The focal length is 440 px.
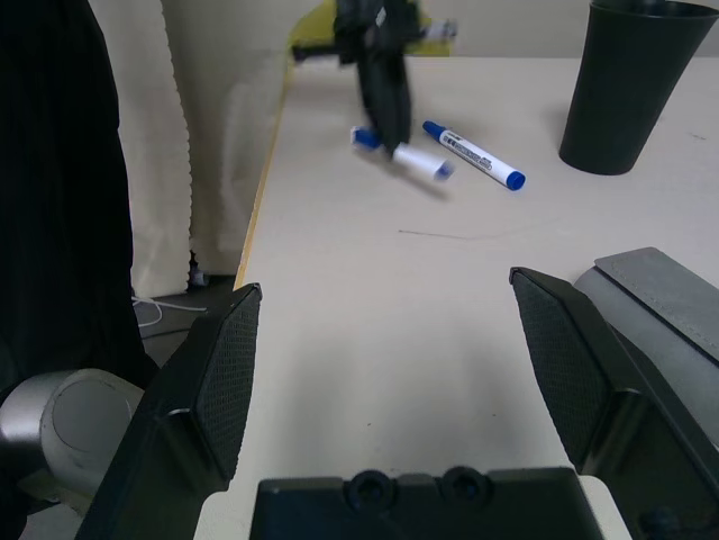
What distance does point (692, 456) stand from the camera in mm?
66

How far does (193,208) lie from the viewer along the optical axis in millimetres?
1125

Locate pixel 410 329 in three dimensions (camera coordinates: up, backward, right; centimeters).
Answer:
(-3.2, -23.2, 3.0)

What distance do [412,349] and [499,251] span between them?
0.105m

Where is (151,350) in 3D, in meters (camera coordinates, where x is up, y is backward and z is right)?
(-0.199, -1.059, -0.490)

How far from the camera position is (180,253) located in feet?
3.728

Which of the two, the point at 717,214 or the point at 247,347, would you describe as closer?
the point at 247,347

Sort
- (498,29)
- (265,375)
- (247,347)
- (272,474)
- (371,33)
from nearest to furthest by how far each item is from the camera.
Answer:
(247,347) < (272,474) < (265,375) < (371,33) < (498,29)

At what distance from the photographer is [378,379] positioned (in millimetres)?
206

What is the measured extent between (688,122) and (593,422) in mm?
517

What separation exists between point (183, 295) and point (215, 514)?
1121 mm

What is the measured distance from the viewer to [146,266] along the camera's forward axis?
1132mm

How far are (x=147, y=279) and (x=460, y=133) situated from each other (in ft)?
3.199

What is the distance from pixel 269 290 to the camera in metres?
0.254

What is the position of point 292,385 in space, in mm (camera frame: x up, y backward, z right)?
(-54, -203, -28)

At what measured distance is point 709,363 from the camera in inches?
7.22

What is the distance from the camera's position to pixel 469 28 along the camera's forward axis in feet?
3.116

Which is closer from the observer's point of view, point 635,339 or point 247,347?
point 247,347

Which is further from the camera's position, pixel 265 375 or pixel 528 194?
pixel 528 194

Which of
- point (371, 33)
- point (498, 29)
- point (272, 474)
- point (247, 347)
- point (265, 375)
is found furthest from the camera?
point (498, 29)

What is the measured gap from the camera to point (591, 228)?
0.306m

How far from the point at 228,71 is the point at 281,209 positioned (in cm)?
78.4

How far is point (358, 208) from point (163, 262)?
95.4cm
